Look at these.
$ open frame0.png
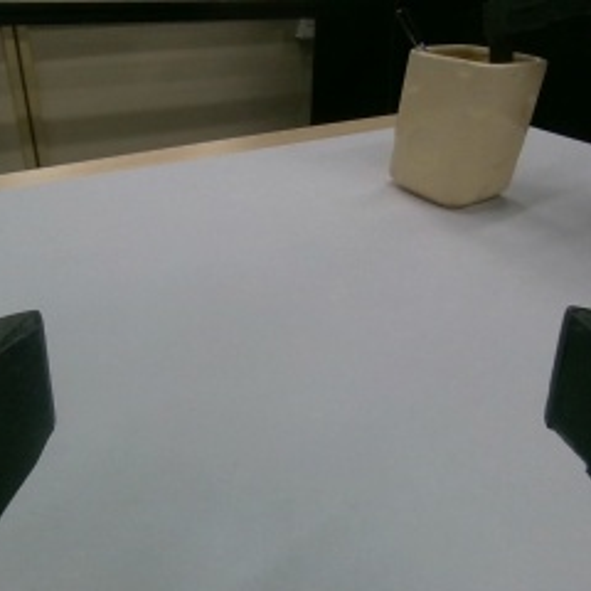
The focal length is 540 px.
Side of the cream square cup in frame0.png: right.
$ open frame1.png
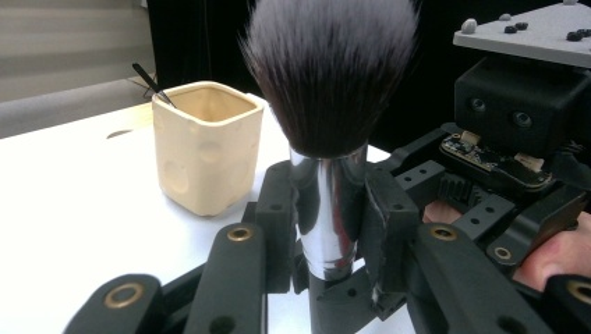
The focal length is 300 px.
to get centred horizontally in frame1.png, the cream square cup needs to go right.
